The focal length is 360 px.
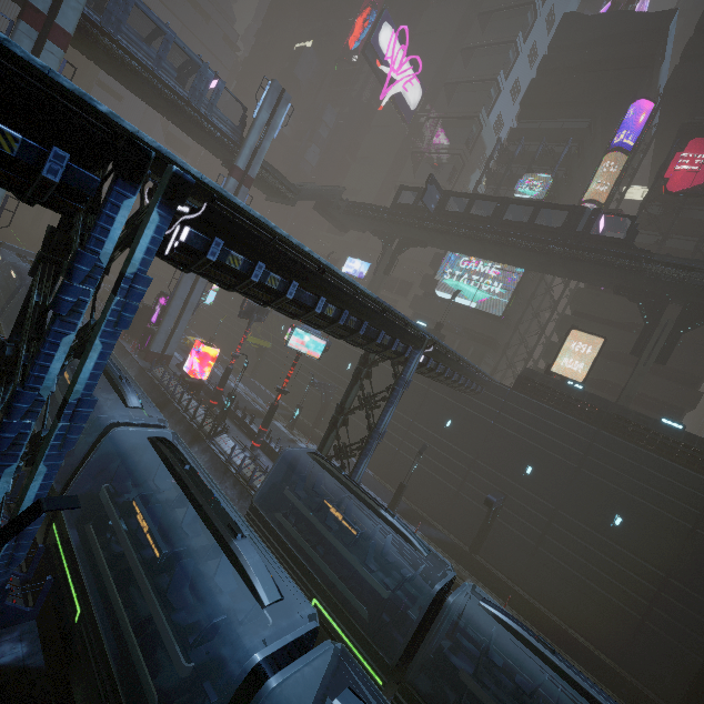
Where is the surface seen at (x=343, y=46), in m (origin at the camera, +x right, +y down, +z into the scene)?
(-1.74, -65.35, 75.54)

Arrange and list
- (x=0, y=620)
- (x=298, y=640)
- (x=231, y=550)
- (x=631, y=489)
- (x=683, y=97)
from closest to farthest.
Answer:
(x=298, y=640), (x=231, y=550), (x=0, y=620), (x=631, y=489), (x=683, y=97)

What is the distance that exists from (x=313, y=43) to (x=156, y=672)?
9952 centimetres

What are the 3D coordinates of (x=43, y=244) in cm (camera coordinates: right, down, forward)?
(-728, -254, 839)

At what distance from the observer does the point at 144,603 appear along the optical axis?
31.9 ft

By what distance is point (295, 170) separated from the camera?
68.7 metres

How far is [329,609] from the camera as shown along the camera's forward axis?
12.3m

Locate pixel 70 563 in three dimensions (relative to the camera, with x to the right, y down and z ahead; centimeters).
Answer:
(-749, 562, 949)

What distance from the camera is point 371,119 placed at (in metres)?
72.4

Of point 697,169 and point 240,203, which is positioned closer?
point 240,203

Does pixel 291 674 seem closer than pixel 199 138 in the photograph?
Yes

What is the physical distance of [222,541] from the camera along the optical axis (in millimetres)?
7988

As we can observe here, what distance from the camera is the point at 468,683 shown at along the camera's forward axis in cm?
972

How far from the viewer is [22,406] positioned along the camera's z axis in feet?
23.2

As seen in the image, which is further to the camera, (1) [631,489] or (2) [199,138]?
(2) [199,138]

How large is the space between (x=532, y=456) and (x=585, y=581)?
770 cm

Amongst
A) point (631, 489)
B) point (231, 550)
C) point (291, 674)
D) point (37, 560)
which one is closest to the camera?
point (291, 674)

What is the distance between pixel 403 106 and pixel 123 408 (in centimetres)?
6279

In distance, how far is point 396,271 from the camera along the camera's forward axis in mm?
54165

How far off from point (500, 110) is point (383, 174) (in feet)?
66.0

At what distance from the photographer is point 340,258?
6159 centimetres

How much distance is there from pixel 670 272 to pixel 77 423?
1286 inches

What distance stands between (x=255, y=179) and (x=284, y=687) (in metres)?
38.7
